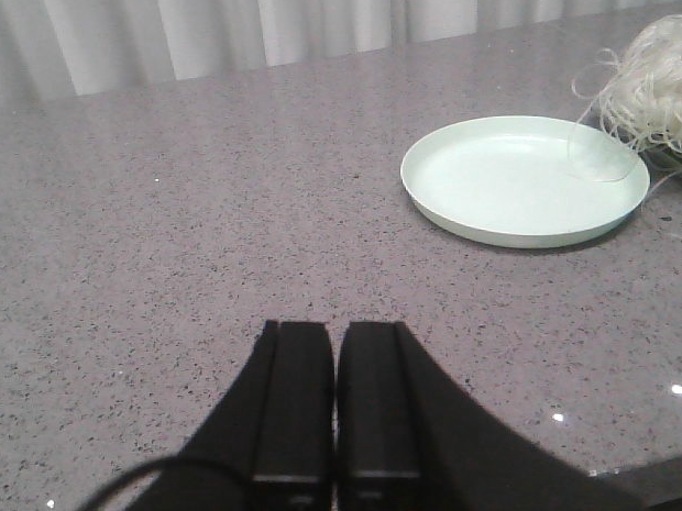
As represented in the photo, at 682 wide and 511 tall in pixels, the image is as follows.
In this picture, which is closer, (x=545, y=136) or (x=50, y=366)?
(x=50, y=366)

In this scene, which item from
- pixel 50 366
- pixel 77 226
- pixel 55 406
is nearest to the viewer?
pixel 55 406

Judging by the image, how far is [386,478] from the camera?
0.251 ft

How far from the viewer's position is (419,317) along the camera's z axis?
339mm

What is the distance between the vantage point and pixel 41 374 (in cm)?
33.4

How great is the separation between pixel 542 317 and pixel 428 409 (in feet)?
0.890

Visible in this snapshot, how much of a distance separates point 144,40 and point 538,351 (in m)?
0.655

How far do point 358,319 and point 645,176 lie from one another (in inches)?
9.42

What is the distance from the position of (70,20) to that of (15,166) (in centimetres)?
23.4

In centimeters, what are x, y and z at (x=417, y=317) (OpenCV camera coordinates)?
(4.8, 3.8, 34.0)

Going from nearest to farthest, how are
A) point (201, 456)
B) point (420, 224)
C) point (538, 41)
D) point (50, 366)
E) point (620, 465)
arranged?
point (201, 456)
point (620, 465)
point (50, 366)
point (420, 224)
point (538, 41)

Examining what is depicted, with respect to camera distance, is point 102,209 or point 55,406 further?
point 102,209

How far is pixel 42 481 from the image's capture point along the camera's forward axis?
0.276 metres

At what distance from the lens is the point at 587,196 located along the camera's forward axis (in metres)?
0.416

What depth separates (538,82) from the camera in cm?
60.9

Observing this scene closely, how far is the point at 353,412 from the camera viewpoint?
8.8 cm

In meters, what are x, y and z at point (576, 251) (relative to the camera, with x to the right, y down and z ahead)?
(0.162, -0.003, 0.373)

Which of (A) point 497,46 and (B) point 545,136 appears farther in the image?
(A) point 497,46

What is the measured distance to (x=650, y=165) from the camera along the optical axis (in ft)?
1.441

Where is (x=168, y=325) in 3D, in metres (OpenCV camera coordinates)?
(-0.113, 0.046, 0.356)

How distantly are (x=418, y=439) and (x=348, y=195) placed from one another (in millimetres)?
388

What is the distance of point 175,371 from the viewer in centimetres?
32.4

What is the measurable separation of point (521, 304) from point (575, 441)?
9.4 centimetres
